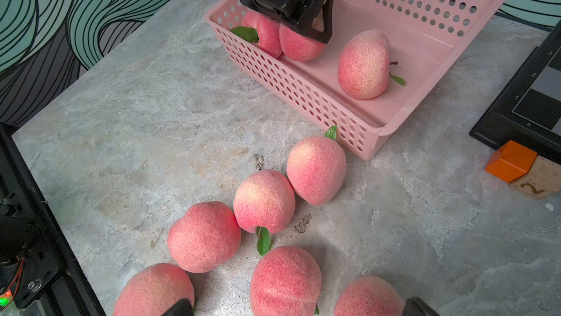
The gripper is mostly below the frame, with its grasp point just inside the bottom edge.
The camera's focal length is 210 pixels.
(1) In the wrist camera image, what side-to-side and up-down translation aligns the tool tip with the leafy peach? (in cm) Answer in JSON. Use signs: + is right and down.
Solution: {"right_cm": 0.8, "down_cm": -12.4}
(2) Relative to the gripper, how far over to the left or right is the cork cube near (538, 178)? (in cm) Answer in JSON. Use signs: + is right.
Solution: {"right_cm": 26.5}
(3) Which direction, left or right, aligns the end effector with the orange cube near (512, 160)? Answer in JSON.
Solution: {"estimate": "right"}
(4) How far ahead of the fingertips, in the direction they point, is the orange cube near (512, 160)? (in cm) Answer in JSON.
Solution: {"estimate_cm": 16.9}
